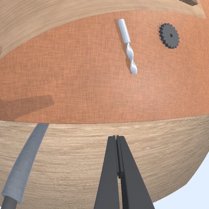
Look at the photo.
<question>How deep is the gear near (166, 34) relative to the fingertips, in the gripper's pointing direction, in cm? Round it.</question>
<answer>15</answer>
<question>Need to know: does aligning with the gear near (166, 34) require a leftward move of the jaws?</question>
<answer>no</answer>
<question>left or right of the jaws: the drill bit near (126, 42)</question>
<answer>right</answer>
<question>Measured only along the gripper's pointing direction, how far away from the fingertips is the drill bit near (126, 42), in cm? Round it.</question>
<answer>12</answer>
